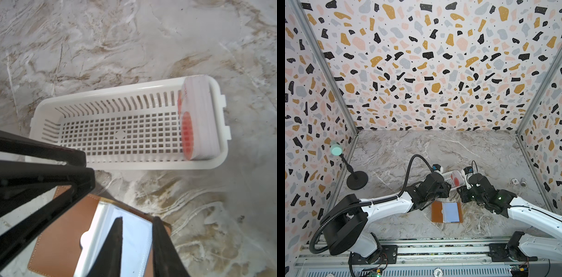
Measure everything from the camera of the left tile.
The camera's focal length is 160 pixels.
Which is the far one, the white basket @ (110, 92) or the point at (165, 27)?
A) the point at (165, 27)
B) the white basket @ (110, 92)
A
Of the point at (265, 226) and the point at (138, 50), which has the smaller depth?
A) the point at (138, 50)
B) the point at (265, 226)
B
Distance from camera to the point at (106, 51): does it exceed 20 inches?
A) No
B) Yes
A
